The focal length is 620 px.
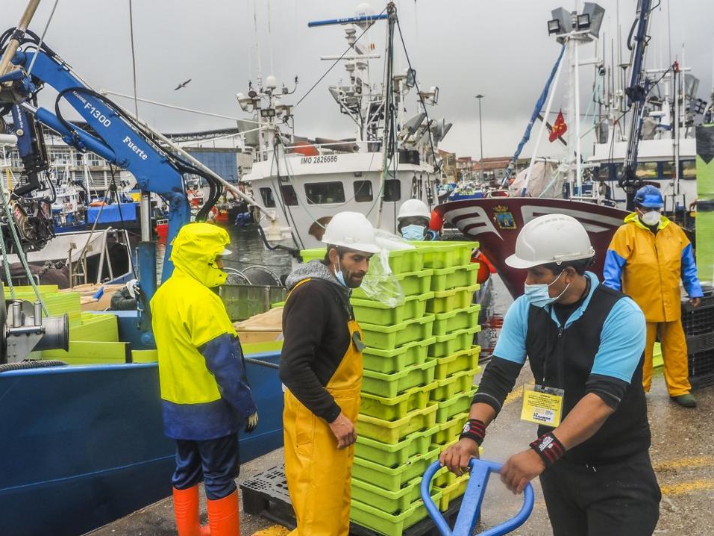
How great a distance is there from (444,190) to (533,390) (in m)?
49.7

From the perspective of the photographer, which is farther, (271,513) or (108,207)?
(108,207)

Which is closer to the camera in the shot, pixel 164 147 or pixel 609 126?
pixel 164 147

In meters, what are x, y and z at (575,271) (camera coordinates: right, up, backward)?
(0.82, -0.01, -2.37)

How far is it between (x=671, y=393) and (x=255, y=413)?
3678 millimetres

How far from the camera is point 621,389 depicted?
2.21 metres

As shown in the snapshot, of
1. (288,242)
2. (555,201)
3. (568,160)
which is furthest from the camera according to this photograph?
(288,242)

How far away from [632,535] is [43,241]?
9.06 meters

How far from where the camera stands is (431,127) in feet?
61.8

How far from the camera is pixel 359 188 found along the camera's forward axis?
56.9 ft

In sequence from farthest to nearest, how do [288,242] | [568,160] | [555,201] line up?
[288,242] → [568,160] → [555,201]

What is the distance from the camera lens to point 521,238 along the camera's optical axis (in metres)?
2.47

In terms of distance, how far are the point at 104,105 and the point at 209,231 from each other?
12.9 feet

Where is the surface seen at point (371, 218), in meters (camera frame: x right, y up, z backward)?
(0.39, 1.38, -17.40)

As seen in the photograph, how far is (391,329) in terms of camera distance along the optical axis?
3.16 metres

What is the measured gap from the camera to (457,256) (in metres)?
3.67

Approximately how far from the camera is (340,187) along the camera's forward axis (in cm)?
1745

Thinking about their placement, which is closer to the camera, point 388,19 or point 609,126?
point 388,19

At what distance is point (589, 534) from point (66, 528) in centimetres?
368

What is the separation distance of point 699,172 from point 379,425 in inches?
297

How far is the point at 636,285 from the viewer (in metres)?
5.08

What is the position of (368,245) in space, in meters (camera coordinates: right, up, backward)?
(0.06, 0.11, -3.03)

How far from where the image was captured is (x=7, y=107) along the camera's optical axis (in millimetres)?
6812
